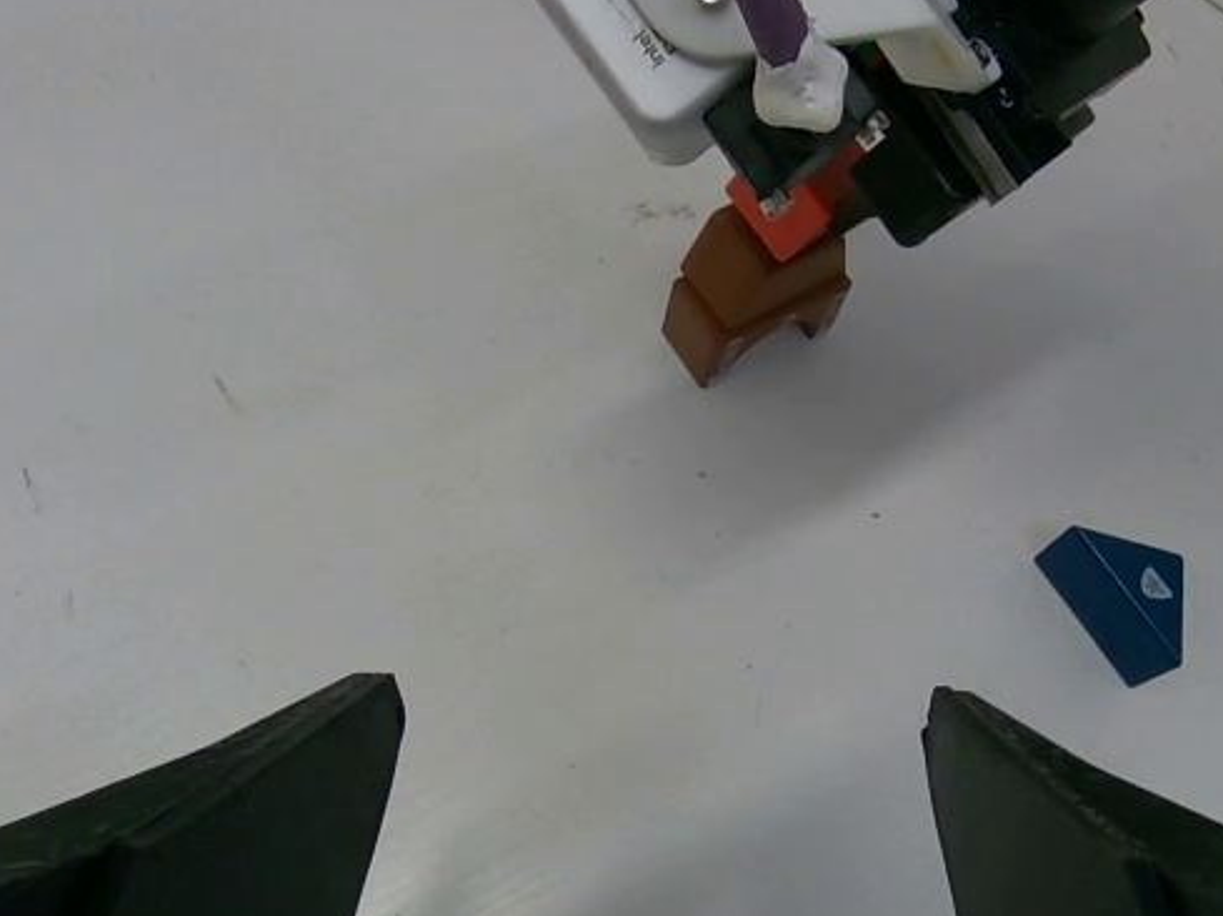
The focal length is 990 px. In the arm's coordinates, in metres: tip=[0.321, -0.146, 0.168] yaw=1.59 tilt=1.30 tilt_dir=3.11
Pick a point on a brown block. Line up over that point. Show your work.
Brown block: at (731, 269)
Spot straight below the gripper: (583, 864)
Error right in the picture ≈ 0.034 m
Error up in the picture ≈ 0.181 m
Picture right, in the arm's axes = (cos(yaw), sin(yaw)) = (cos(1.59), sin(1.59)) = (-0.019, 1.000)
Picture up, in the arm's axes = (-sin(yaw), cos(yaw)) = (-1.000, -0.019)
Move = error right * picture right + error up * picture up = 0.034 * (-0.019, 1.000) + 0.181 * (-1.000, -0.019) = (-0.182, 0.031) m
New position = tip + move = (0.321, -0.146) + (-0.182, 0.031) = (0.139, -0.115) m
Distance to move = sqrt((-0.182)^2 + 0.031^2) = 0.185 m
Already lined up (within 0.02 m)? 0.185 >= 0.02, so no
